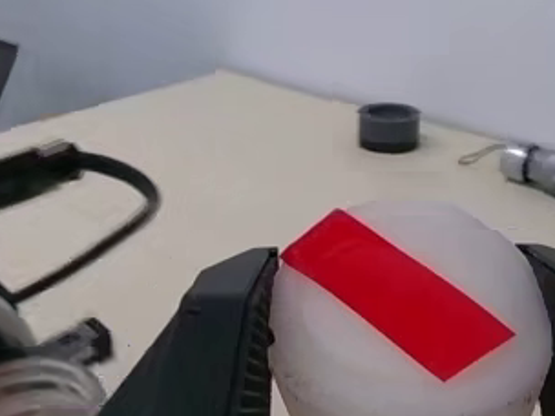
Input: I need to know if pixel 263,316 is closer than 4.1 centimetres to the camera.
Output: No
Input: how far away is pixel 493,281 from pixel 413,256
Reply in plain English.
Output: I'd say 1.0 centimetres.
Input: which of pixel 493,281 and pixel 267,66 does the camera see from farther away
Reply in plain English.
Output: Looks like pixel 267,66.
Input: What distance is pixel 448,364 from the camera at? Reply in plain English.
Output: 8.0 centimetres.
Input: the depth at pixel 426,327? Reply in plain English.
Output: It's roughly 8.3 centimetres from the lens.
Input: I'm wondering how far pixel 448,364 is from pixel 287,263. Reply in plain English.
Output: It comes to 2.6 centimetres.
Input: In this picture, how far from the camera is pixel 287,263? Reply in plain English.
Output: I'd say 9.5 centimetres.
